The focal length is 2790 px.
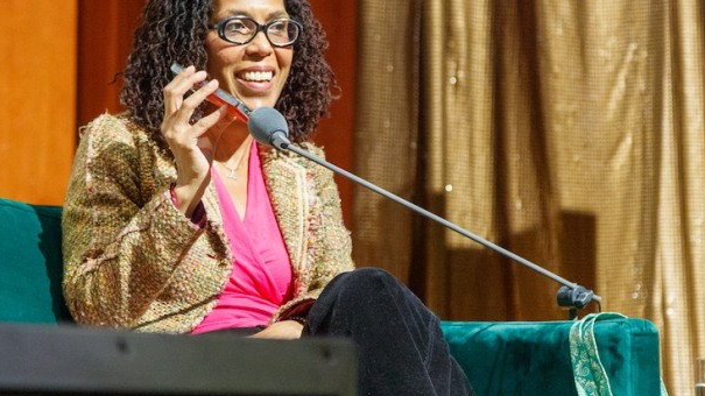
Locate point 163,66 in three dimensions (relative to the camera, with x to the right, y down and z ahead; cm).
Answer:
(-30, -21, 440)

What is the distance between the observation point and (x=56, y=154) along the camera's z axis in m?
6.30

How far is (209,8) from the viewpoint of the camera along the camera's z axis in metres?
4.37

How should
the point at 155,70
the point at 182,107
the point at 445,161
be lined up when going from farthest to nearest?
the point at 445,161 > the point at 155,70 > the point at 182,107

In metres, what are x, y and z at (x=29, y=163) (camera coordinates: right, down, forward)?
(-0.72, -0.08, 6.20)

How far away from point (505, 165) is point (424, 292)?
35cm

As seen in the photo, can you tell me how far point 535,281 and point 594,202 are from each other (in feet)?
0.72

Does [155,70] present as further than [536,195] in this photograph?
No

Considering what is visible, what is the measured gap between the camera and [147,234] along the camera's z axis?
12.3 ft

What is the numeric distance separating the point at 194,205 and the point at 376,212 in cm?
208

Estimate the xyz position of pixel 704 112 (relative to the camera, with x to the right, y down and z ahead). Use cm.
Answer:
(78, -19, 621)

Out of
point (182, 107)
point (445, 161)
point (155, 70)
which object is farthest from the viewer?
point (445, 161)

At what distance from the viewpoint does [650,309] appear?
238 inches

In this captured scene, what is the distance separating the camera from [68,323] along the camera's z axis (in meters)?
4.20

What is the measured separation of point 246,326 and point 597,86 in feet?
7.25

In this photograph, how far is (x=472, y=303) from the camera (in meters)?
5.93

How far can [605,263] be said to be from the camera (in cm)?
601

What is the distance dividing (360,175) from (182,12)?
1.45 metres

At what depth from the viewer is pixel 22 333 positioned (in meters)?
1.43

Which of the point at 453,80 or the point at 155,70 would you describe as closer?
the point at 155,70

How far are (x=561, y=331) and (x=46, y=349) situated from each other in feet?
9.37

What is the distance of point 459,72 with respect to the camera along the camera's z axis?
19.4ft

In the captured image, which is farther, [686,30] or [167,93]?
[686,30]
